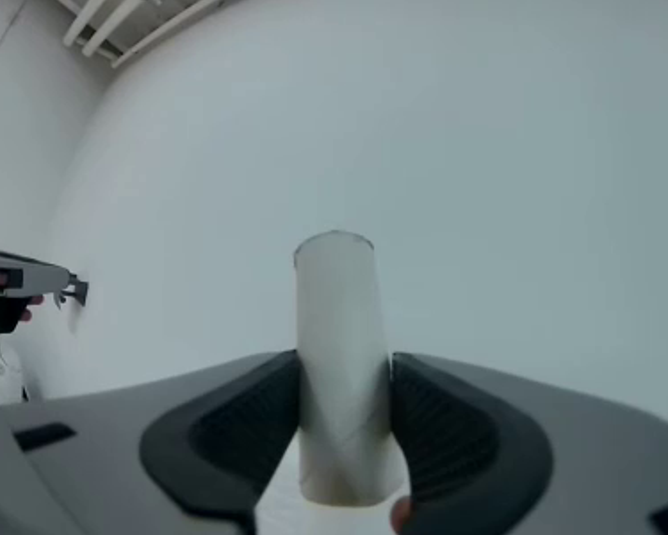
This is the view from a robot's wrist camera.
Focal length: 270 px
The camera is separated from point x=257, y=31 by 69.8 cm.
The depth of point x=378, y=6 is 51.0 cm.
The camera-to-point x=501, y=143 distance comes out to 36.2 cm.
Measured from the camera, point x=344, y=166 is 47.2 cm away.
